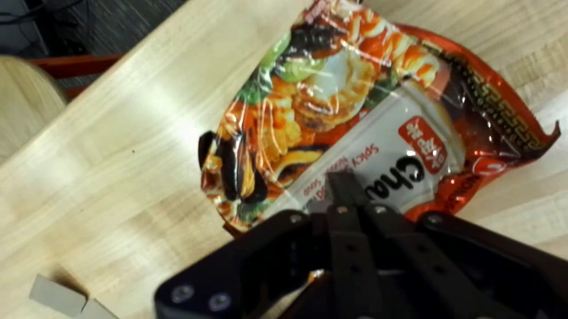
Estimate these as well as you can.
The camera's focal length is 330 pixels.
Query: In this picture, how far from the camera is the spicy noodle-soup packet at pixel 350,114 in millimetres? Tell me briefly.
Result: Maybe 154 millimetres.
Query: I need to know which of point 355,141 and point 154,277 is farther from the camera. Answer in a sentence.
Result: Point 154,277 is more distant.
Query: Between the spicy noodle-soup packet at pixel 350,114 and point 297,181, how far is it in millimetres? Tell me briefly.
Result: Just about 43 millimetres.
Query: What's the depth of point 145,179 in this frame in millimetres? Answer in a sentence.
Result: I'd estimate 257 millimetres.
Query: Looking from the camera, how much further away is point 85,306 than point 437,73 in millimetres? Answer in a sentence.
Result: It's 181 millimetres farther away.
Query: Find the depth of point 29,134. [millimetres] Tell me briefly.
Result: Roughly 681 millimetres from the viewpoint.
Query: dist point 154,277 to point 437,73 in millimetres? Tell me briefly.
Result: Estimated: 274 millimetres.
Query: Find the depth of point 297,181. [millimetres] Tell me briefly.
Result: Maybe 169 millimetres.
